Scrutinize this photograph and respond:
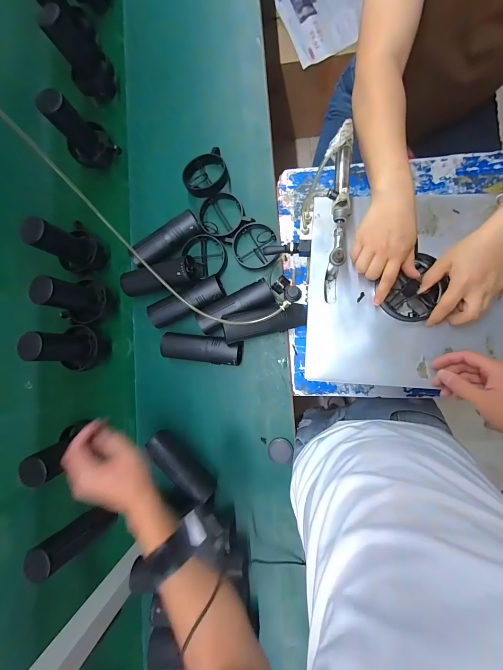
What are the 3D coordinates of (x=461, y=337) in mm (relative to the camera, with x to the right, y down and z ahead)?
(316, 3, 409)

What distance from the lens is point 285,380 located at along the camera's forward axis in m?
0.594

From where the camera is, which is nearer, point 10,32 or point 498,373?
point 498,373

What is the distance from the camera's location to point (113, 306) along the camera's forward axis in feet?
2.135

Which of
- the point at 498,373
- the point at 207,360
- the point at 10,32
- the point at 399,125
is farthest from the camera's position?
the point at 10,32

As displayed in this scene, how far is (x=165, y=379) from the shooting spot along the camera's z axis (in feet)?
2.170

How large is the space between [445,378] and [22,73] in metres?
1.303

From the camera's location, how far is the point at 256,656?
1.144 ft

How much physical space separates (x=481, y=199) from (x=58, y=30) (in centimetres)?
89.6

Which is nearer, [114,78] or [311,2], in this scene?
[114,78]

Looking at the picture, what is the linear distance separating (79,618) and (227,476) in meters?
0.292

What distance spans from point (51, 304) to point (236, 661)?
60.3 cm

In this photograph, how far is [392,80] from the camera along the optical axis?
37.5cm

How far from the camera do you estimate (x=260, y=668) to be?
34.5 centimetres

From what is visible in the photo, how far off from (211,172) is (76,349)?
19.03 inches

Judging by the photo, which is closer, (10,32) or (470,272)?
(470,272)

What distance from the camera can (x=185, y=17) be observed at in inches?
29.90

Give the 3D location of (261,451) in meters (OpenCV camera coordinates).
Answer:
(0.025, 0.259, 0.640)

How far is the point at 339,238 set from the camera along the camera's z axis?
1.280 feet

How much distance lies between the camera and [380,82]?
1.224ft

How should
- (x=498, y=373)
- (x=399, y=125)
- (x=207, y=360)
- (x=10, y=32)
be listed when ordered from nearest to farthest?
(x=498, y=373) < (x=399, y=125) < (x=207, y=360) < (x=10, y=32)

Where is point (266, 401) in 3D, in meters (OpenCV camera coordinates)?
(0.036, 0.143, 0.624)

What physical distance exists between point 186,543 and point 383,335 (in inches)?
15.55
